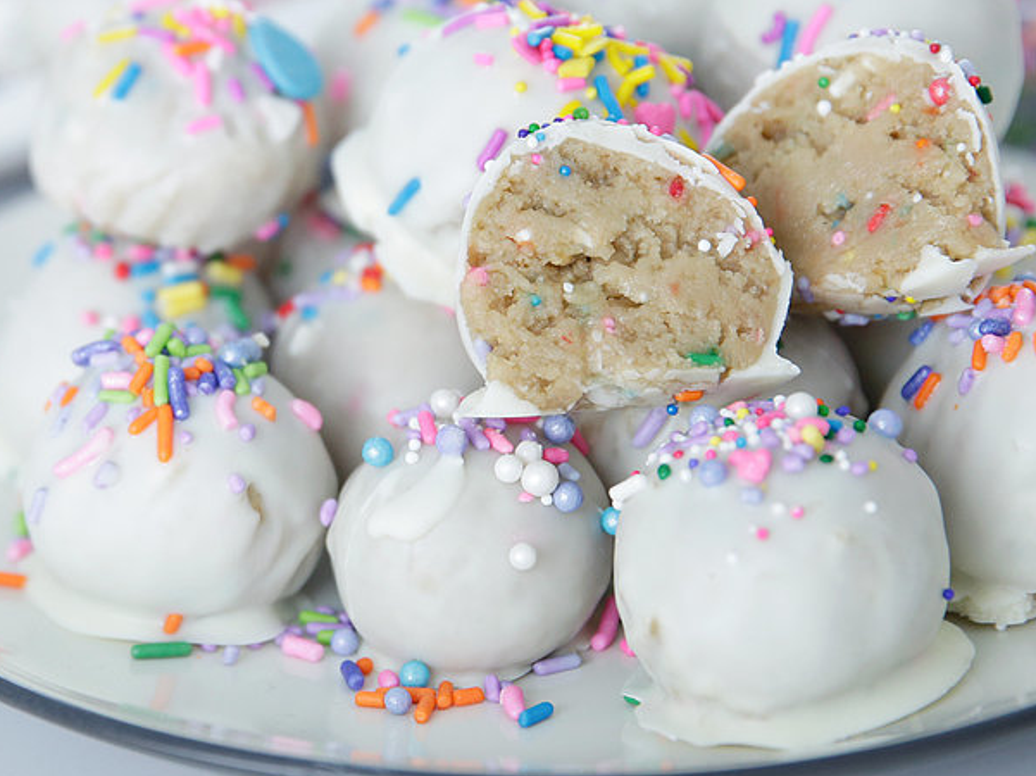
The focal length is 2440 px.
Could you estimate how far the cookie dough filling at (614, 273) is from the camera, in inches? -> 9.3
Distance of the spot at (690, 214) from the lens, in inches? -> 9.4
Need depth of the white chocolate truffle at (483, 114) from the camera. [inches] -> 10.0
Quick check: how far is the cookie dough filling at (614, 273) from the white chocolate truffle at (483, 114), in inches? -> 1.0
